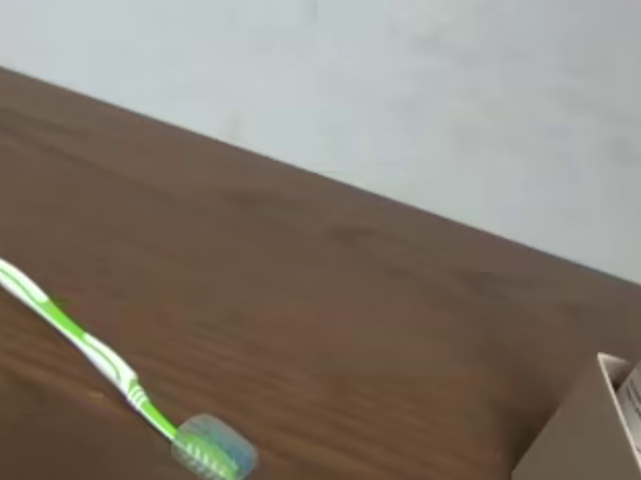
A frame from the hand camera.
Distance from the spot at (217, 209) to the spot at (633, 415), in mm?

Looks like 320 mm.

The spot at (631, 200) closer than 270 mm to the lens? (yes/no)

No

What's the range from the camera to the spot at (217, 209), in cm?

About 49.9 cm.

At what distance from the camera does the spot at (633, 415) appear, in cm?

I'd estimate 27.4 cm.

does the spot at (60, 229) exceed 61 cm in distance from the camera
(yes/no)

No

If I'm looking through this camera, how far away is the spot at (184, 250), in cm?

Looks like 44.0 cm.

